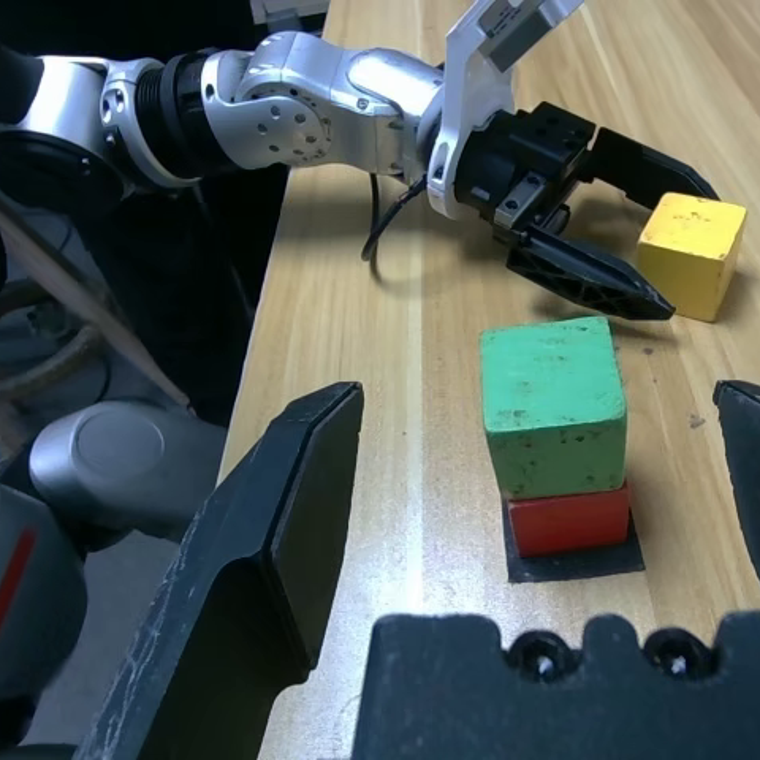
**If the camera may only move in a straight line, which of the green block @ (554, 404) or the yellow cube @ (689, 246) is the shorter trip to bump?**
the green block

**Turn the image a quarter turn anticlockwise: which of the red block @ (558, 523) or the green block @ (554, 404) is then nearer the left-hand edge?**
the green block

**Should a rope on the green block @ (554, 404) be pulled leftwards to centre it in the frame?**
yes

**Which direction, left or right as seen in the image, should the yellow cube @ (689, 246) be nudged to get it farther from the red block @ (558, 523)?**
right

